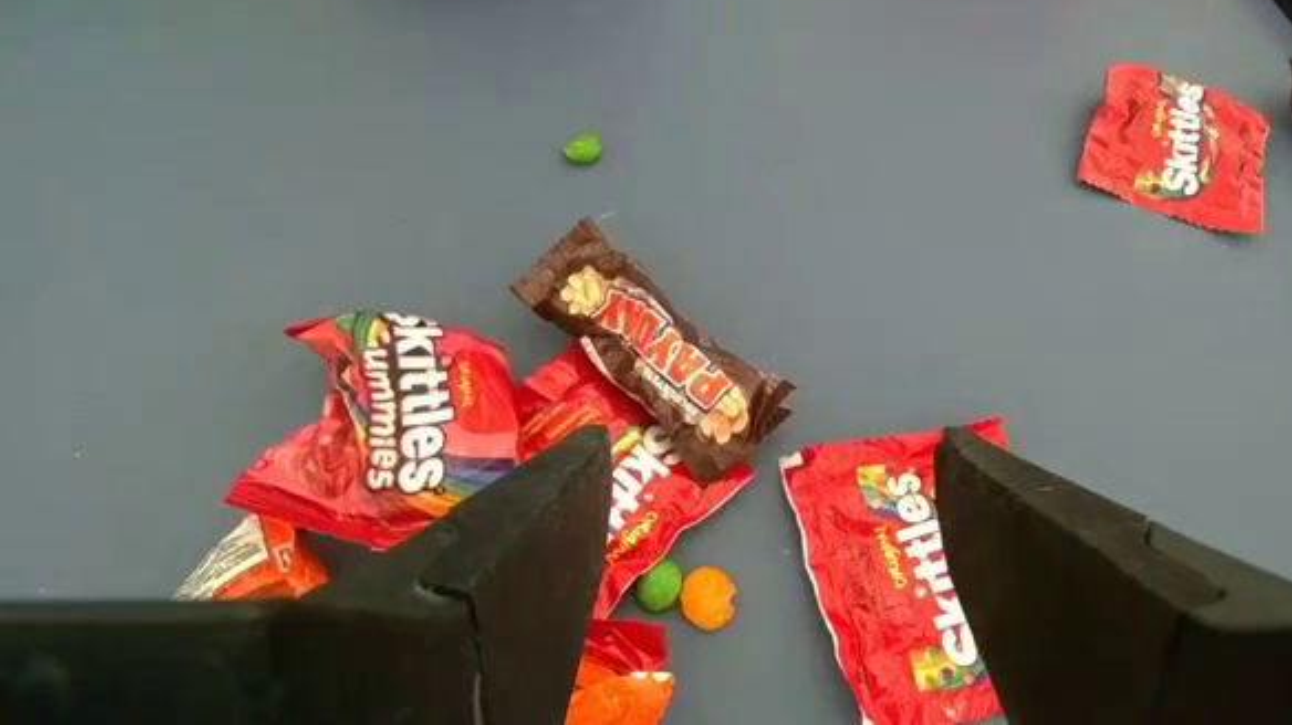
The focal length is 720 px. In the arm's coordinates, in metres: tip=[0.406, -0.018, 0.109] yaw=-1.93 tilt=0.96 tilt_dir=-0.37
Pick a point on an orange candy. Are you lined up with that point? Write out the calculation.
Orange candy: at (704, 600)
Where the gripper would land if lowered straight down: (740, 620)
Gap right in the image ≈ -0.010 m
Gap up in the image ≈ 0.004 m
Image right, in the arm's axes = (cos(yaw), sin(yaw)) = (cos(-1.93), sin(-1.93)) = (-0.352, -0.936)
Image up, in the arm's axes = (-sin(yaw), cos(yaw)) = (0.936, -0.352)
Move = gap right × image right + gap up × image up = -0.010 × (-0.352, -0.936) + 0.004 × (0.936, -0.352) = (0.007, 0.008) m
Goal = tip + move = (0.406, -0.018) + (0.007, 0.008) = (0.413, -0.010) m
Distance to move = √(0.007² + 0.008²) = 0.011 m
Lined up (within 0.02 m)? 0.011 < 0.02, so yes
